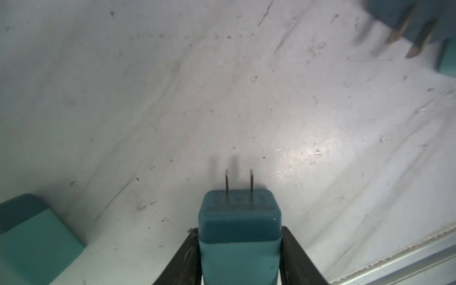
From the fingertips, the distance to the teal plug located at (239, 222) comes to 1.1 inches.
